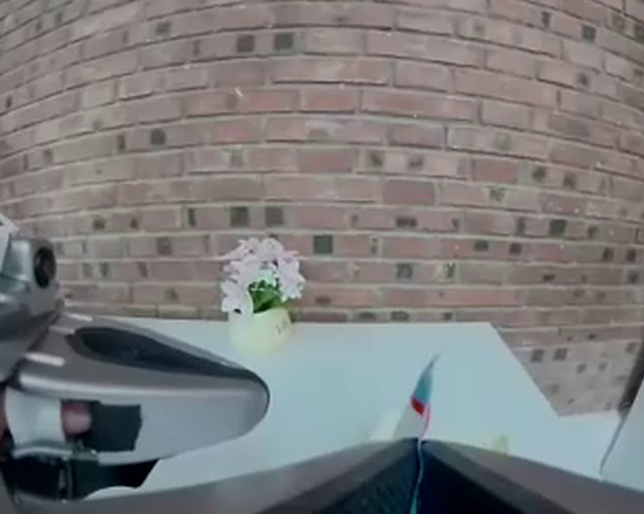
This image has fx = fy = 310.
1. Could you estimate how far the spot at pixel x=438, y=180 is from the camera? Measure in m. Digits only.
0.606
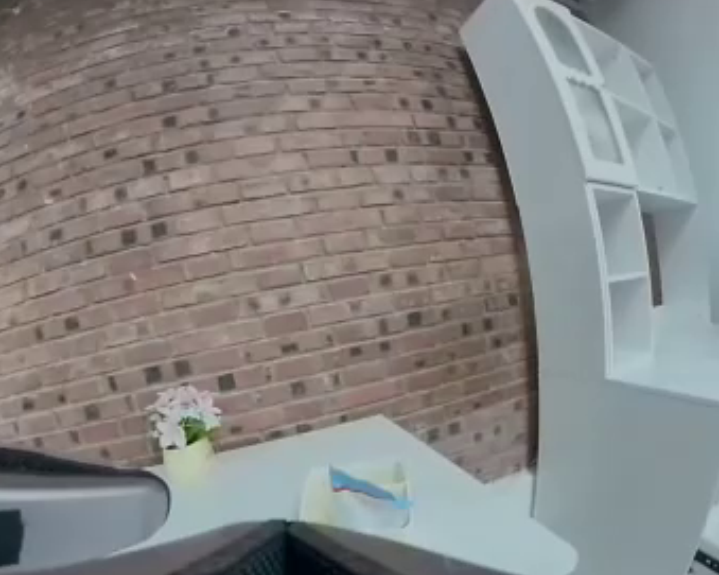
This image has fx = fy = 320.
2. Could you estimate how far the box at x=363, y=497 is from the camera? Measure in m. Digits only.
0.261
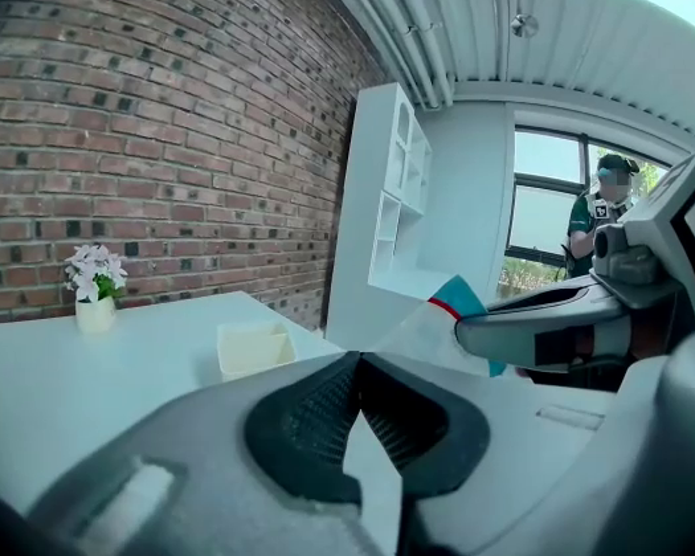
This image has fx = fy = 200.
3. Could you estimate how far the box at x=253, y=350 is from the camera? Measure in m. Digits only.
0.287
